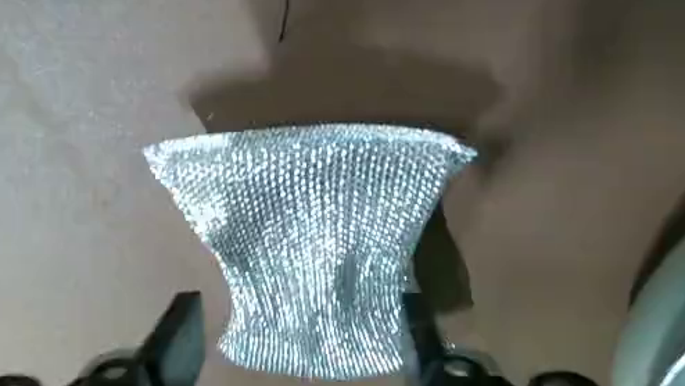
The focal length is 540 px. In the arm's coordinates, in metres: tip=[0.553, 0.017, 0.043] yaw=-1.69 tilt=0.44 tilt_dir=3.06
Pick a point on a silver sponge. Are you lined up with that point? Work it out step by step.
Silver sponge: at (321, 247)
Spot straight below the gripper: (306, 270)
Error right in the image ≈ 0.005 m
Error up in the image ≈ 0.009 m
Image right, in the arm's axes = (cos(yaw), sin(yaw)) = (cos(-1.69), sin(-1.69)) = (-0.119, -0.993)
Image up, in the arm's axes = (-sin(yaw), cos(yaw)) = (0.993, -0.119)
Move = error right × image right + error up × image up = 0.005 × (-0.119, -0.993) + 0.009 × (0.993, -0.119) = (0.008, -0.006) m
New position = tip + move = (0.553, 0.017) + (0.008, -0.006) = (0.561, 0.011) m
Distance to move = √(0.008² + (-0.006)²) = 0.010 m
Lined up (within 0.02 m)? 0.010 < 0.02, so yes
